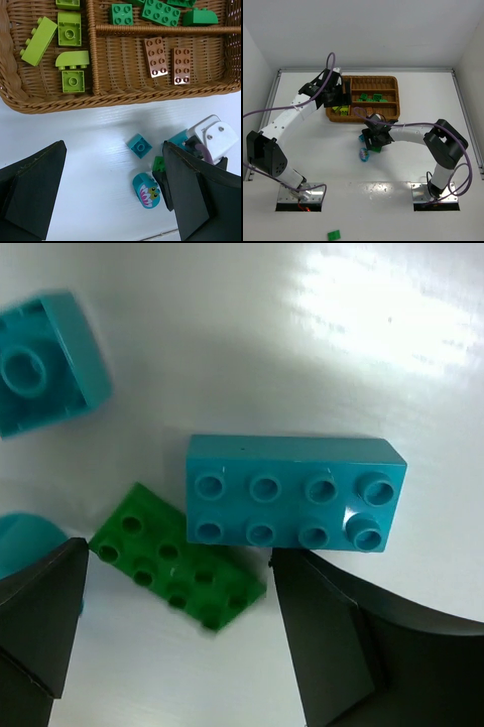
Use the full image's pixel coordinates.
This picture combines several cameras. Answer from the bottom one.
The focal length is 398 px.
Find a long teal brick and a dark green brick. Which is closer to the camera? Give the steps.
Long teal brick: at (296, 492), depth ≈ 11.7 cm
Dark green brick: at (177, 571), depth ≈ 14.8 cm
Compare the depths: 11.7 < 14.8
Closer: long teal brick
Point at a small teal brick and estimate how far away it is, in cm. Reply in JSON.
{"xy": [28, 362], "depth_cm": 11.0}
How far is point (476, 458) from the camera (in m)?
0.126
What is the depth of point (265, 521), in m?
0.121
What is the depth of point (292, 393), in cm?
12.3
